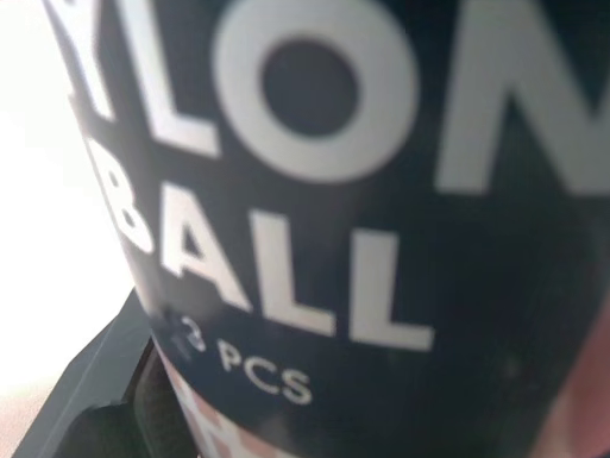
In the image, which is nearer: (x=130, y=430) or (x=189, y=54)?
(x=189, y=54)

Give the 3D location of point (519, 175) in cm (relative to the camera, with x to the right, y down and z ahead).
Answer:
(1.5, -0.4, 3.3)

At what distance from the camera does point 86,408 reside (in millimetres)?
56

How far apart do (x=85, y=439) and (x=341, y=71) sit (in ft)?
0.170

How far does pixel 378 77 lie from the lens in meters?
0.031

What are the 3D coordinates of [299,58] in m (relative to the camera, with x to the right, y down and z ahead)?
(0.000, -0.012, 0.032)

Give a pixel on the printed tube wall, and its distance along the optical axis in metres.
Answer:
(377, 195), 0.035 metres

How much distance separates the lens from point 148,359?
0.062 m

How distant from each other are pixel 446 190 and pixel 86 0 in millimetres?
32

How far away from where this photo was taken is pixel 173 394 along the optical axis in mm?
65

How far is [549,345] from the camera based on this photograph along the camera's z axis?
0.134 ft

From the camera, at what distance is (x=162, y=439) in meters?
0.063

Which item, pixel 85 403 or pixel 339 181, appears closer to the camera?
pixel 339 181

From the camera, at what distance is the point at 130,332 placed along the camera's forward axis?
0.213ft

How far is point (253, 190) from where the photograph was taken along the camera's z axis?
0.128ft

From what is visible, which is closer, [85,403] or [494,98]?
[494,98]
